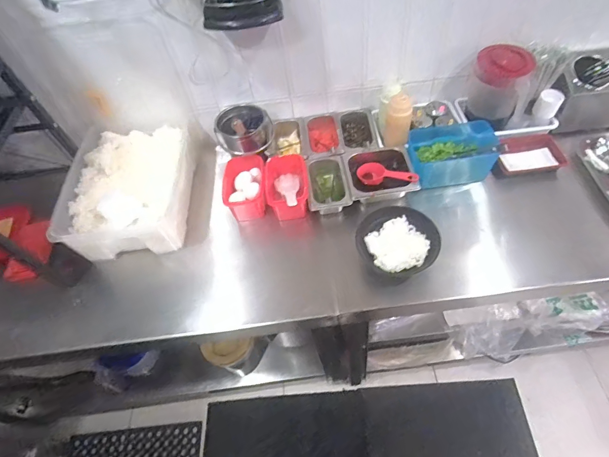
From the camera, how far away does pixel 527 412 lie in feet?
4.227

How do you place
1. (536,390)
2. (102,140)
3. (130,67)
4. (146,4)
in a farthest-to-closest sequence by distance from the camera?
(536,390)
(102,140)
(130,67)
(146,4)

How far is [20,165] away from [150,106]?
16.56 inches

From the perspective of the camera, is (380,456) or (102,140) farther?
(380,456)

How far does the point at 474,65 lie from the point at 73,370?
1.474 meters

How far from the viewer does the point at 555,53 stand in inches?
34.60

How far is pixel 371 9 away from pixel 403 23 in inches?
3.86

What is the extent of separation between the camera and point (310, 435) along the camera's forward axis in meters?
1.371

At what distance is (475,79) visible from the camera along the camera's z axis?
0.975 meters

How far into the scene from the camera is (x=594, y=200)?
91.1cm

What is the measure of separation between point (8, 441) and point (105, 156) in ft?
3.352

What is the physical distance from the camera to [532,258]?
1.259 m

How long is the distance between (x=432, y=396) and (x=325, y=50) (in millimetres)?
1199

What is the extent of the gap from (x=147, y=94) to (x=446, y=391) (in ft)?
4.478

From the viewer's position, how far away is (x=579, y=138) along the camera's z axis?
95.5 centimetres

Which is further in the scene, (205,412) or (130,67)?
(205,412)

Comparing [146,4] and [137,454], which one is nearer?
[146,4]

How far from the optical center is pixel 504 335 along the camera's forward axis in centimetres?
103.4

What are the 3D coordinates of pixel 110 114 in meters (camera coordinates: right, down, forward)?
(-0.537, -0.317, 1.073)

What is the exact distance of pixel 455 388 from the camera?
1313 millimetres

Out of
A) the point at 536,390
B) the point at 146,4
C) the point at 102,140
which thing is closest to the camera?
the point at 146,4

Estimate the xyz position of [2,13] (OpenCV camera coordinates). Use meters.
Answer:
(-0.643, -0.461, 0.840)

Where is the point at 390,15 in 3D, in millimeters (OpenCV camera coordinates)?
(210, -518, 894)
